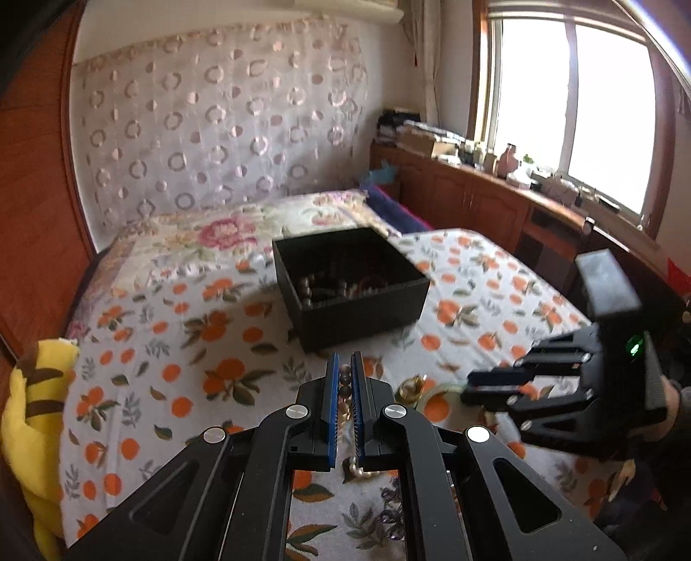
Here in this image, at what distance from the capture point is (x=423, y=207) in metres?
1.768

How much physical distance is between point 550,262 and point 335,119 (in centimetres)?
188.4

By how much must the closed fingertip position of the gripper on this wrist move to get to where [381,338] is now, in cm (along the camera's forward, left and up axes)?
(12.7, -3.6, -0.9)

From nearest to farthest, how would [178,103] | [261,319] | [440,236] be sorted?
[261,319] → [440,236] → [178,103]

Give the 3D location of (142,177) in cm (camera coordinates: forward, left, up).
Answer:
(138.2, 148.3, 85.4)

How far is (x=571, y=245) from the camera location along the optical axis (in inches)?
34.74

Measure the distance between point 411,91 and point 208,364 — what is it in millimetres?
2512

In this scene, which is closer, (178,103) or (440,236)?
(440,236)

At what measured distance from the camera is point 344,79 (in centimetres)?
160.4

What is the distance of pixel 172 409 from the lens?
175 millimetres

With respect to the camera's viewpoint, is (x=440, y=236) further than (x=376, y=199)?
No

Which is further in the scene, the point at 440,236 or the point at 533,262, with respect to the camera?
the point at 533,262

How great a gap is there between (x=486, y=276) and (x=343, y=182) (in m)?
2.040

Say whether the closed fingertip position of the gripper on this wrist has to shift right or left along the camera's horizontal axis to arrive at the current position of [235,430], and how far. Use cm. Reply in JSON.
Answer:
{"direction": "left", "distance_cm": 8.4}

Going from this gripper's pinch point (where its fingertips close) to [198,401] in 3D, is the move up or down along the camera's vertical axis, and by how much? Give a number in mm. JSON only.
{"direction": "down", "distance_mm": 56}

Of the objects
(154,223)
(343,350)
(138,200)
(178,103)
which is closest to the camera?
(343,350)

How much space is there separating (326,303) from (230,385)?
11.0 cm

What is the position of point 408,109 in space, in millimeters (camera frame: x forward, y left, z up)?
(1825, -538, 1568)

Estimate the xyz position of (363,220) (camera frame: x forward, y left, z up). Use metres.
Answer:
(1.170, -0.082, 0.332)

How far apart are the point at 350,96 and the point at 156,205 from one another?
1743 millimetres

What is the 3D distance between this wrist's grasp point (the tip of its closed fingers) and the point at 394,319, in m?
0.135

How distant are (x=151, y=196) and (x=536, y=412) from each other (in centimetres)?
224.3

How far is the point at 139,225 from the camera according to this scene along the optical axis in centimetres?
102.4

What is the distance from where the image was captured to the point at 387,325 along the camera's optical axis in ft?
0.847

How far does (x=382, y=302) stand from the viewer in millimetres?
233

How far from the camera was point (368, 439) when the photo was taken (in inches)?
2.57

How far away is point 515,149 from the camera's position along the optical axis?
119.6 cm
